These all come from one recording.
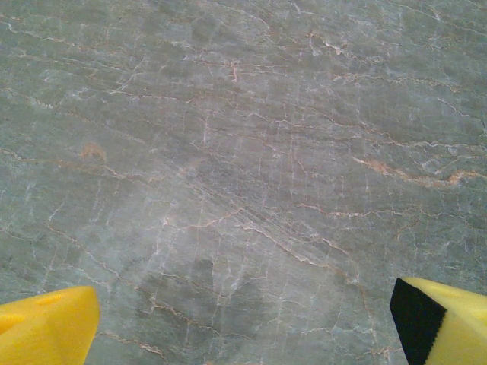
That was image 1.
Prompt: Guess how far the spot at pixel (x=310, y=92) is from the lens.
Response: Approx. 10.9 in.

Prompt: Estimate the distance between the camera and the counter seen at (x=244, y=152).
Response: Approx. 9.8 in.

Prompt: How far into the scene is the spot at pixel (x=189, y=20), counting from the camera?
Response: Approx. 11.1 in.

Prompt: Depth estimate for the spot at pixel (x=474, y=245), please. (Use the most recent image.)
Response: Approx. 10.0 in.

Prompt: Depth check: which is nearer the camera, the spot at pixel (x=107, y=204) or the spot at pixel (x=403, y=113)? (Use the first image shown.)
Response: The spot at pixel (x=107, y=204).

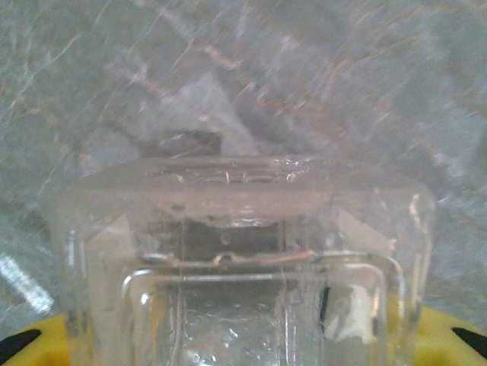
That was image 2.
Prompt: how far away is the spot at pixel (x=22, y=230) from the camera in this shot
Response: Approx. 3.9 in.

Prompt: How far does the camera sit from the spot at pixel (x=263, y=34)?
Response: Approx. 4.3 in.

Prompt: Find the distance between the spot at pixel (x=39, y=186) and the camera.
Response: Approx. 3.9 in.

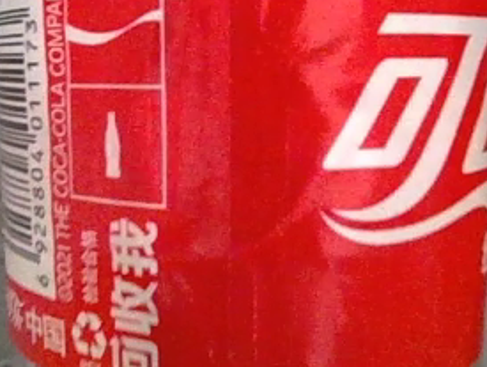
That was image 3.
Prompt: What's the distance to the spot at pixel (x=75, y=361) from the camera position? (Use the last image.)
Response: Approx. 2.8 in.

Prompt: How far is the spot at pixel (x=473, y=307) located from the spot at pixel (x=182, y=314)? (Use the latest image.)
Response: Approx. 1.3 in.

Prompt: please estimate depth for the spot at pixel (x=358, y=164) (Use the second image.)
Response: Approx. 4.7 in.

